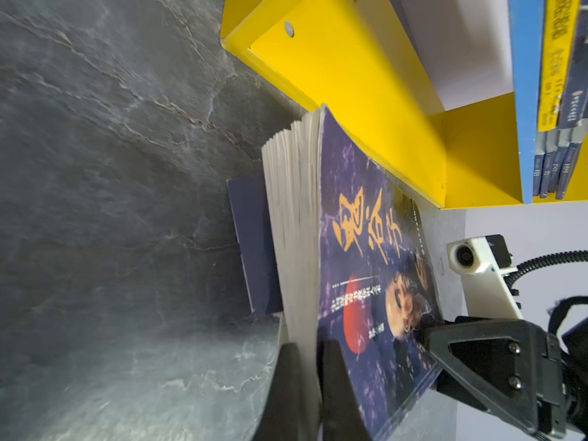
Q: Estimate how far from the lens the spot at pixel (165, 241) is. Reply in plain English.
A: The camera is 12.8 cm from the spot at pixel (165, 241).
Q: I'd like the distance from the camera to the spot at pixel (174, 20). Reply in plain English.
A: Somewhere near 13.3 cm.
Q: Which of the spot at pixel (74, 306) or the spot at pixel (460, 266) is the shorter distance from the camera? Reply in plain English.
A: The spot at pixel (74, 306) is in front.
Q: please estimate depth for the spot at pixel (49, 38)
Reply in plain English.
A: Estimated at 10.0 cm.
